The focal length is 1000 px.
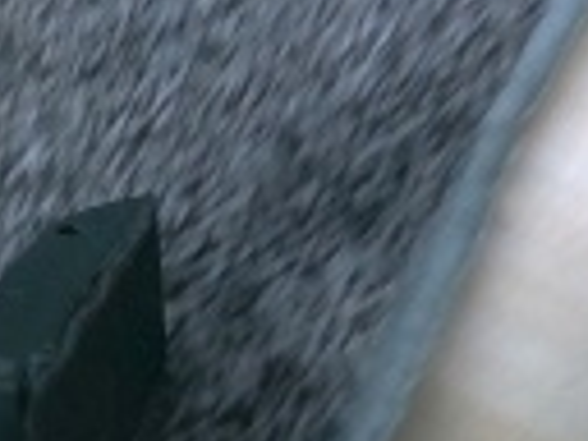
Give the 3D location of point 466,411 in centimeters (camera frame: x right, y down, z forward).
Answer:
(2.0, 2.2, 11.2)

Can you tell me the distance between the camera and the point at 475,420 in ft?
0.367

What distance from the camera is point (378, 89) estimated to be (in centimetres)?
12.6

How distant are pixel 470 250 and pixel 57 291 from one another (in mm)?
56

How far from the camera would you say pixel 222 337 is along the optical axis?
99 mm

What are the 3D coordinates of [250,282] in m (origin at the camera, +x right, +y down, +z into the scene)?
(-0.004, 0.006, 0.106)

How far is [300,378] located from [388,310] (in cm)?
1.3

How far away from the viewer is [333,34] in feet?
0.425

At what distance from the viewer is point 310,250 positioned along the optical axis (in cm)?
11.9

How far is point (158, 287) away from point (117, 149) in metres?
0.022

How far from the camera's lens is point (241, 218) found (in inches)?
4.27

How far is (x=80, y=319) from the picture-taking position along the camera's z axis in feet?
0.247

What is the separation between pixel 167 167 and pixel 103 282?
0.030 meters

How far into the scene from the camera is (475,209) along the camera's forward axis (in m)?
0.119

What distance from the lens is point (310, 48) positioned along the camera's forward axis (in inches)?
5.08

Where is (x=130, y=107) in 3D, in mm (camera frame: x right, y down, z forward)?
(-18, -13, 113)

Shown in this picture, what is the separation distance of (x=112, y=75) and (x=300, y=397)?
43 millimetres

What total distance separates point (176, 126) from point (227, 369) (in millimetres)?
30
